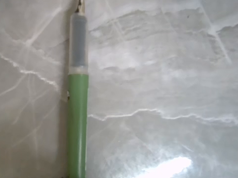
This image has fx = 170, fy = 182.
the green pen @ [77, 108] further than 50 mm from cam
yes
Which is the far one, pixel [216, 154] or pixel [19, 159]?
pixel [216, 154]
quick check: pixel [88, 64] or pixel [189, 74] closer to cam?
pixel [88, 64]
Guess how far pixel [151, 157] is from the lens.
109 mm
